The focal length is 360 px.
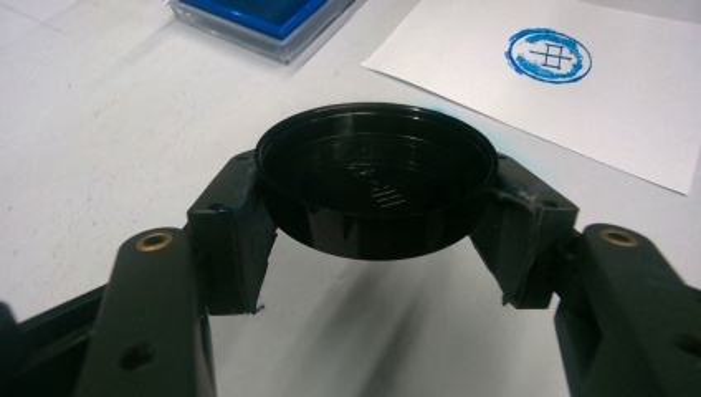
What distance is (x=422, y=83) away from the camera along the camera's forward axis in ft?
0.582

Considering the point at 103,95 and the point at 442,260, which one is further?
the point at 103,95

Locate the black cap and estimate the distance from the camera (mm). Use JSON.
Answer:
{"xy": [376, 177], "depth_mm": 88}

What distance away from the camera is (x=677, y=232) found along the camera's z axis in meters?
0.132

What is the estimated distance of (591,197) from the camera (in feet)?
0.463

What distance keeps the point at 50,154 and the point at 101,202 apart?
4.4 cm

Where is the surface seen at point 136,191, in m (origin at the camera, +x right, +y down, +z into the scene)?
(-0.093, -0.003, 0.154)

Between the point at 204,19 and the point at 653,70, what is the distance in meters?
0.237

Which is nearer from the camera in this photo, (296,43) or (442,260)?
(442,260)

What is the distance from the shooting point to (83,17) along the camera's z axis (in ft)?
0.736

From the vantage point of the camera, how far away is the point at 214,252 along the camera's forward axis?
68mm

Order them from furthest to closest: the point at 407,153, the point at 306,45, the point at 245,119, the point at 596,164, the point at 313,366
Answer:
the point at 306,45, the point at 245,119, the point at 596,164, the point at 313,366, the point at 407,153

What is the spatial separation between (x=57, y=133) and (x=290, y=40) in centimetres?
12.3

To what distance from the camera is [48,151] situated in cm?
16.9

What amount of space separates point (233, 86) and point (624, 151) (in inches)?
7.21

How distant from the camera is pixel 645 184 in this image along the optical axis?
0.143 metres

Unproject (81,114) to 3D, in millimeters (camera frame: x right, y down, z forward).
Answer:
(-136, -43, 180)

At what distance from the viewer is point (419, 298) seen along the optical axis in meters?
0.125
